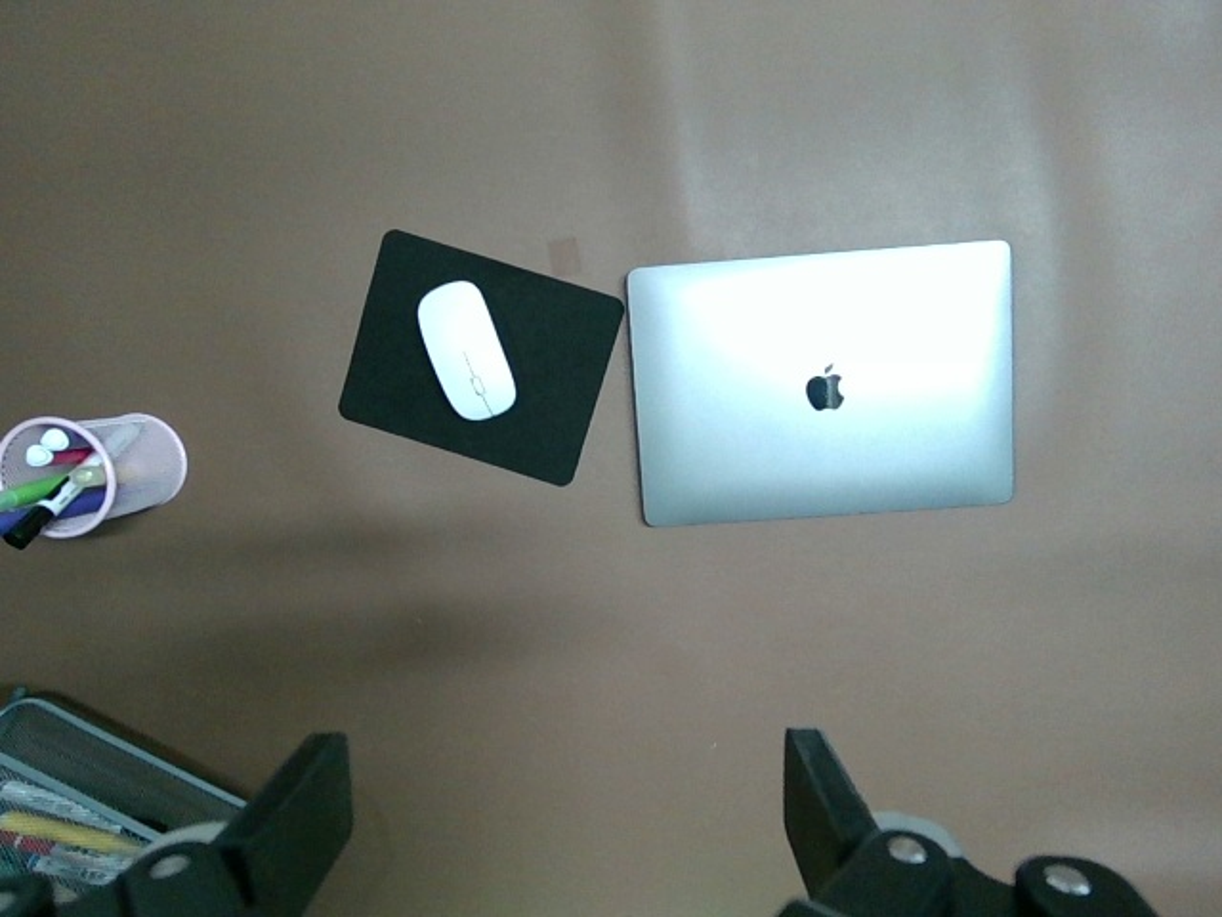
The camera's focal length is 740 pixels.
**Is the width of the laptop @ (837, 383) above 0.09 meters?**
Yes

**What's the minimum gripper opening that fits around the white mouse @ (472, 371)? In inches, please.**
2.2 inches

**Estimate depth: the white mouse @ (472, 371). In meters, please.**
0.596 meters

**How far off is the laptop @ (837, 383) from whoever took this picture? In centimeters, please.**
59.6 centimeters

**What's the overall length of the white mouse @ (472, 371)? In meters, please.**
0.110 meters

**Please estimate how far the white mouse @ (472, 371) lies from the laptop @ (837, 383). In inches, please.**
11.6 inches

